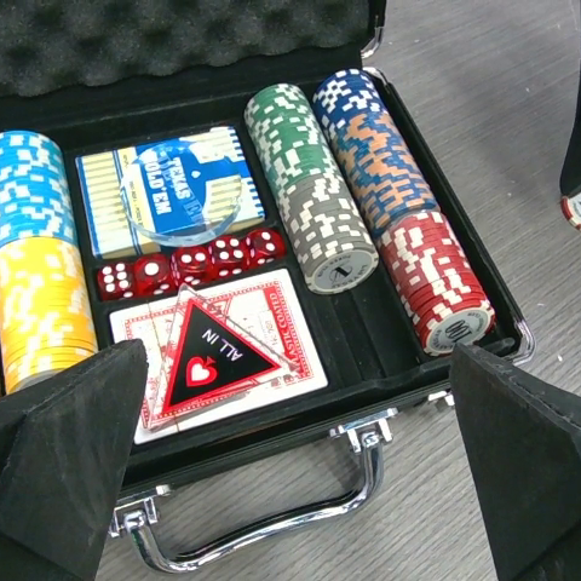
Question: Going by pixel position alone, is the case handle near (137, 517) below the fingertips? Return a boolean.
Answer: true

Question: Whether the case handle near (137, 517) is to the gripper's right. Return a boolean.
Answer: false

